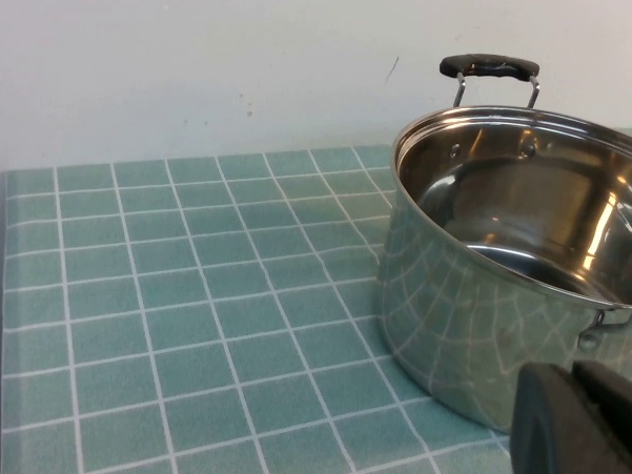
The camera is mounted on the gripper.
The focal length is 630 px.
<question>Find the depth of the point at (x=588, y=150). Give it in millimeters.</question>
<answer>498</answer>
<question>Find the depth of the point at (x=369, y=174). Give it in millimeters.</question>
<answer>659</answer>
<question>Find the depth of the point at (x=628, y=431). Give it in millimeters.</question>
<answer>87</answer>
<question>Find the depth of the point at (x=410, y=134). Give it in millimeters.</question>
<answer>454</answer>
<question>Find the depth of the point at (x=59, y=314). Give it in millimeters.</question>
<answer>445</answer>
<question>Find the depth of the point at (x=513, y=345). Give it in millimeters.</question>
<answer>357</answer>
